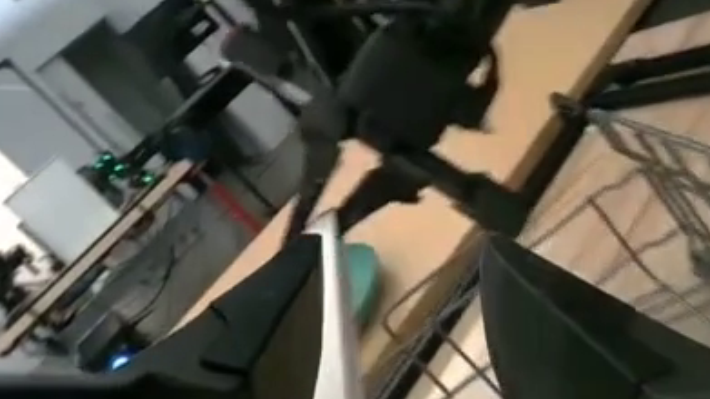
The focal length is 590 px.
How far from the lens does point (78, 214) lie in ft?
9.27

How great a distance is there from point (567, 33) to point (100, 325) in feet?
8.17

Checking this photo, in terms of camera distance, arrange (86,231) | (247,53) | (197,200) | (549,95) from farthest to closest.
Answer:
(197,200) > (86,231) > (549,95) > (247,53)

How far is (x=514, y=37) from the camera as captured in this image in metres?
1.25

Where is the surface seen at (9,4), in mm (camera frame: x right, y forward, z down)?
(-2252, 3710, -1272)

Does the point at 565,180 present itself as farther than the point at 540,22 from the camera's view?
No

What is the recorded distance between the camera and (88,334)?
9.332 feet

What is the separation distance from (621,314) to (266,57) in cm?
25.2

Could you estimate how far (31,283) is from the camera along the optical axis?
117.01 inches

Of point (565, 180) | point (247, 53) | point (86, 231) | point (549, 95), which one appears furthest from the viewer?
point (86, 231)

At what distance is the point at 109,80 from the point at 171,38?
60.5 centimetres

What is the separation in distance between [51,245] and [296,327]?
3.08 meters

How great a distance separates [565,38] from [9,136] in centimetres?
331.1

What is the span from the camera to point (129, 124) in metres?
3.78

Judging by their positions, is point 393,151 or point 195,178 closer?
point 393,151

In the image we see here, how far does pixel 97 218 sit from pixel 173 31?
1.22 meters

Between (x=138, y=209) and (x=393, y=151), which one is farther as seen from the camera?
(x=138, y=209)

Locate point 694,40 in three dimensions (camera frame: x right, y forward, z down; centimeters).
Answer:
(44.1, 75.0, -20.7)

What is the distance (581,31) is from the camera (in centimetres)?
101.5

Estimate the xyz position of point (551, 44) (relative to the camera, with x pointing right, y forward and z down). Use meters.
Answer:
(0.364, 1.075, -0.289)

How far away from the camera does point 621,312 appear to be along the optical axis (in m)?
0.07

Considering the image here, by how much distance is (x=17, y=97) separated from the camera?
131.76 inches

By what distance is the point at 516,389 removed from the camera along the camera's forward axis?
9.0cm
